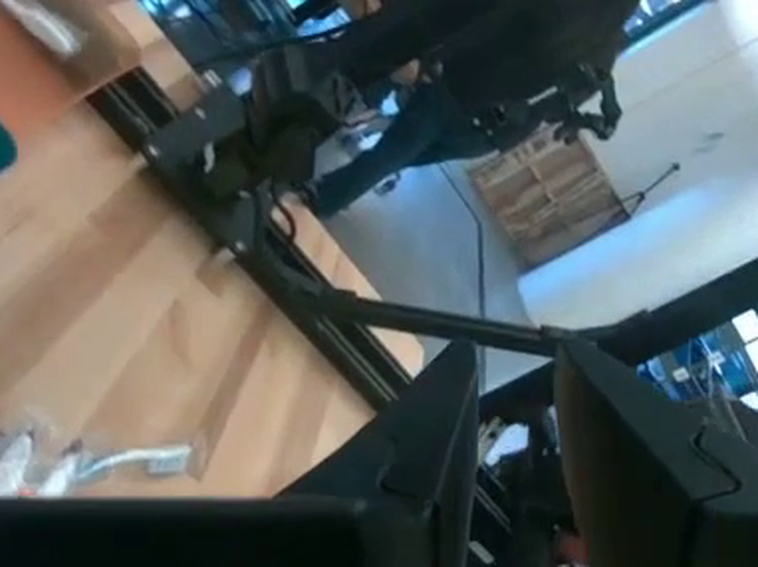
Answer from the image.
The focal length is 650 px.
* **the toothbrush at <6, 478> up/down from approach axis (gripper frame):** 158 mm down
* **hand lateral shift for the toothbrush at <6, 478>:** 240 mm left
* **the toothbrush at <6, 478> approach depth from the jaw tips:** 163 mm
